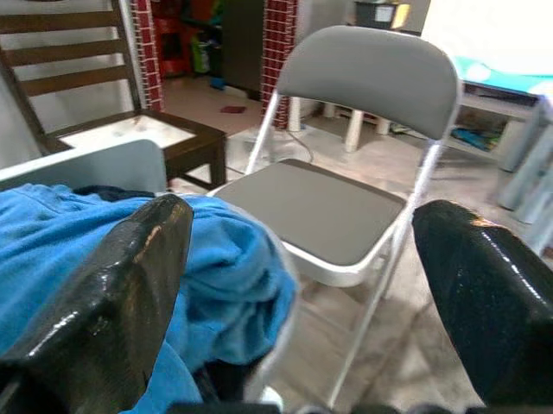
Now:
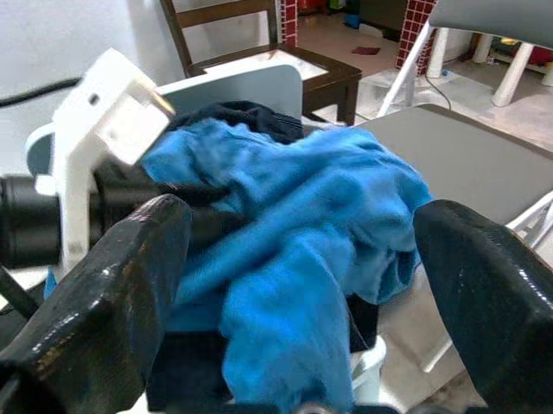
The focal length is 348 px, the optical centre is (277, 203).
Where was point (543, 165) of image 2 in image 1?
[383, 203]
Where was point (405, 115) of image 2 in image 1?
[268, 172]
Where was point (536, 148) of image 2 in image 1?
[376, 190]
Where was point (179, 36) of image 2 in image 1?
[25, 105]
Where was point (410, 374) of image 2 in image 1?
out of view
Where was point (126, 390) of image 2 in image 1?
on the gripper
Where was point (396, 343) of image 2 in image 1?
[295, 389]
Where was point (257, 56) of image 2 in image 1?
[121, 122]
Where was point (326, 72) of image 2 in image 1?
[193, 135]
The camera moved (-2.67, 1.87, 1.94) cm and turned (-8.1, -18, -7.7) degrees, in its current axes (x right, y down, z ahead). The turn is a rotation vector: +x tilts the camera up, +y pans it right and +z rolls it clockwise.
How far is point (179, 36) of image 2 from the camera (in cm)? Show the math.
Match in image 1: (25, 105)
Lens distortion: small
Corrected for the turn = (25, 105) rotated by (8.1, 18, 7.7) degrees = (172, 45)
Parallax in y = 45 − 36 = 9 px, too small to triangulate
Depth by eye ≈ 98.8 cm
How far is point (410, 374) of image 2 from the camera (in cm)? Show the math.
Match in image 1: out of view, so can't triangulate
Depth by eye ≈ 78.5 cm
